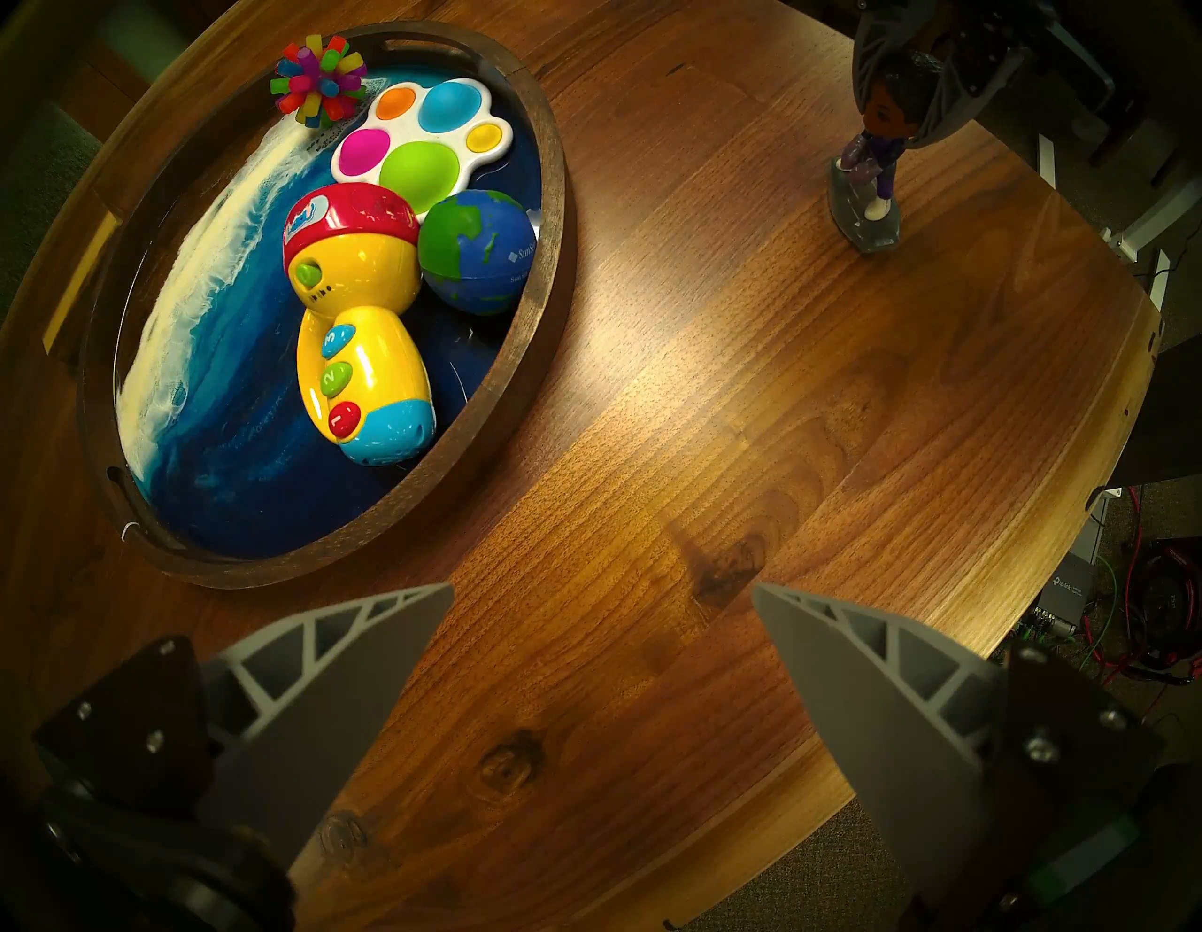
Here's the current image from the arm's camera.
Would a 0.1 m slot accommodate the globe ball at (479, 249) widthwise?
Yep.

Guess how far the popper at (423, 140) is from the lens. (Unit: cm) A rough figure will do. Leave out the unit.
28

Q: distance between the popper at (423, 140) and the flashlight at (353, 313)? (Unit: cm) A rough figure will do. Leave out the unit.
16

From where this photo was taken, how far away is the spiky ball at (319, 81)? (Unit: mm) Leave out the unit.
263

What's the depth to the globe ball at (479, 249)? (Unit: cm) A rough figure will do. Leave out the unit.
21

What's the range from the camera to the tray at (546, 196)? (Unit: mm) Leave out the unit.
237

